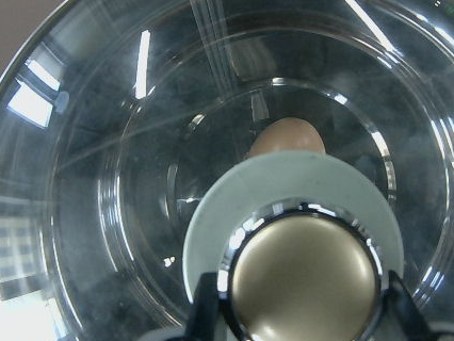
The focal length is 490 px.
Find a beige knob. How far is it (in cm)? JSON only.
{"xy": [302, 287], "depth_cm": 13.8}
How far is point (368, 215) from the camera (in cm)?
16.0
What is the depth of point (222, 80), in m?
0.260
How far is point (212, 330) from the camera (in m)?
0.122
